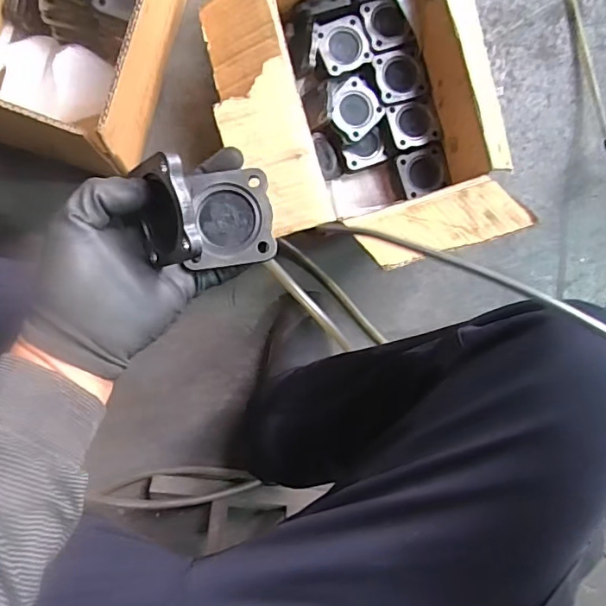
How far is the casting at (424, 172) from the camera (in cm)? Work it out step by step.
Endpoints: (399, 179), (445, 165)
True span ≈ 6.9 cm
Span in the image = √((445 − 399)² + (179 − 165)²) = 48 px
Focal length ≈ 530 px
Depth = focal length × true span ÷ span in the image = 530 × 6.9 ÷ 48 = 76.2 cm
